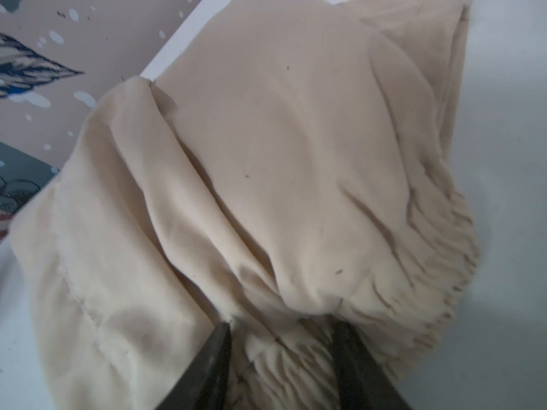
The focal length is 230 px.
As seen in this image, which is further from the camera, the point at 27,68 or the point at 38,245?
the point at 27,68

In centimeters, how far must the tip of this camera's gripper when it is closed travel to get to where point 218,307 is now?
2.8

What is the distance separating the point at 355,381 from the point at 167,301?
0.080m

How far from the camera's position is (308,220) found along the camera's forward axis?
0.090 metres

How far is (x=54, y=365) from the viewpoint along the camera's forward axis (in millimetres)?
115

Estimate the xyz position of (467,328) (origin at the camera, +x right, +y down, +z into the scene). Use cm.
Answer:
(7.7, 4.6, 8.8)

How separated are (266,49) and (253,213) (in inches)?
3.63

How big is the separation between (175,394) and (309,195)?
71 mm

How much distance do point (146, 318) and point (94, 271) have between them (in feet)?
0.136

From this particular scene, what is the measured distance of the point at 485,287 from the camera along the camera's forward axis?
0.295ft

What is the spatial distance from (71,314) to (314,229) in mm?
132

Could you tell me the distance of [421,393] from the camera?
8.7cm

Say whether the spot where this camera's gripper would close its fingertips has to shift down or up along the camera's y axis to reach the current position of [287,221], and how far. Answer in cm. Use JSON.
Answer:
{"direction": "up", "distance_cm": 4.3}

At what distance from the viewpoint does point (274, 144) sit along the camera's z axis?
0.106 metres

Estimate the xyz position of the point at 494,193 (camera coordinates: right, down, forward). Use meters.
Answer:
(0.101, -0.005, 0.100)

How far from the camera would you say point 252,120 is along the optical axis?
0.380 feet

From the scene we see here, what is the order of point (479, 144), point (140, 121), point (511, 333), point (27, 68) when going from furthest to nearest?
point (27, 68), point (140, 121), point (479, 144), point (511, 333)

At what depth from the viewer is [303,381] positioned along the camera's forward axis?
0.088m

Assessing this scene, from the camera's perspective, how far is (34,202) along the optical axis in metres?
0.176

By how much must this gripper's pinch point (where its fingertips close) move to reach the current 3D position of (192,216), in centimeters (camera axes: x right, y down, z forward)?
(-4.1, -4.4, 1.5)

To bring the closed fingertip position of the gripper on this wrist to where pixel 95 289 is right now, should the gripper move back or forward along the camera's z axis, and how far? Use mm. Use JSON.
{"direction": "forward", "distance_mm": 25}

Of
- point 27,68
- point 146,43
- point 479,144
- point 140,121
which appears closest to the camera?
point 479,144

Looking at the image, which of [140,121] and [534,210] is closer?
[534,210]

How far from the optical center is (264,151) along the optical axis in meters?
0.107

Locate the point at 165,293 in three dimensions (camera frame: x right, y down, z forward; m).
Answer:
(-0.048, 0.037, 0.106)

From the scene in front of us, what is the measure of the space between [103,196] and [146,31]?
396 millimetres
